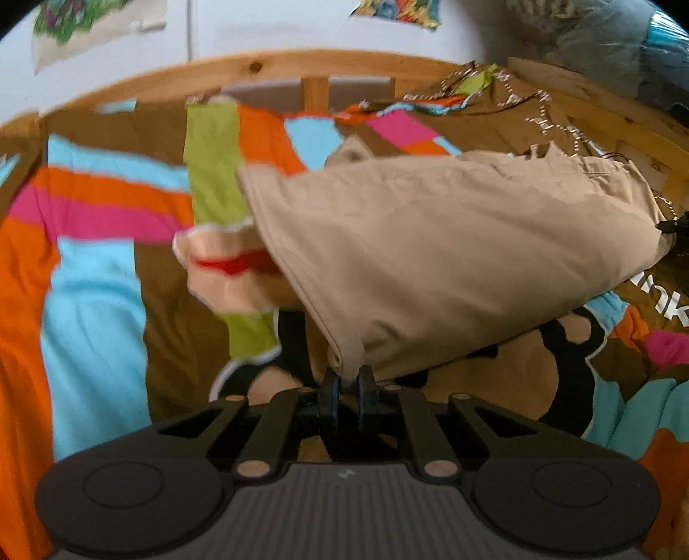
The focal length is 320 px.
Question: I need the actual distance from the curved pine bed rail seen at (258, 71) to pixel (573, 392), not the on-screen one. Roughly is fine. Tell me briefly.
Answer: Looks like 0.59 m.

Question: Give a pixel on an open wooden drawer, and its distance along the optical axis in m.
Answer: I can't spot any open wooden drawer.

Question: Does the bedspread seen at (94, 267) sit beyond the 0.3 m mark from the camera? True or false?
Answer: false

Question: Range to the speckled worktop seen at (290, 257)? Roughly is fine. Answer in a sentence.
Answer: No speckled worktop in view, so I can't say.

